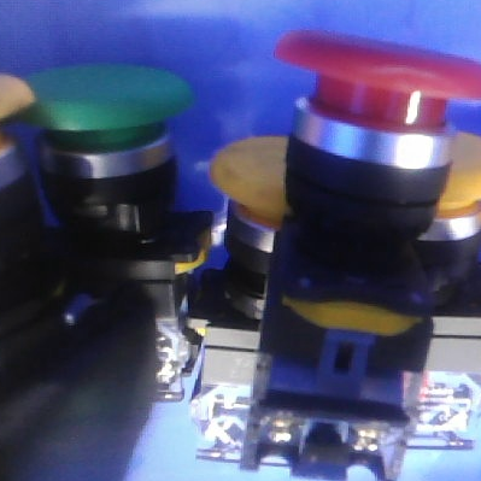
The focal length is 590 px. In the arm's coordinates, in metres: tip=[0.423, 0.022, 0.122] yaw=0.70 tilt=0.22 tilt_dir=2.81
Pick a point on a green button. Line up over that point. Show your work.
Green button: pixel (107, 103)
Where the gripper would land: (327, 358)
Offset right in the image ≈ -0.043 m
Offset up in the image ≈ 0.048 m
Image right, in the arm's axes = (cos(yaw), sin(yaw)) = (cos(0.70), sin(0.70)) = (0.765, 0.644)
Image up, in the arm's axes = (-sin(yaw), cos(yaw)) = (-0.644, 0.765)
Move = offset right × image right + offset up × image up = -0.043 × (0.765, 0.644) + 0.048 × (-0.644, 0.765) = (-0.064, 0.009) m
Goal = tip + move = (0.423, 0.022) + (-0.064, 0.009) = (0.359, 0.031) m
Length of the move = √((-0.064)² + 0.009²) = 0.065 m
Already lined up (within 0.02 m)? 0.065 ≥ 0.02, so no
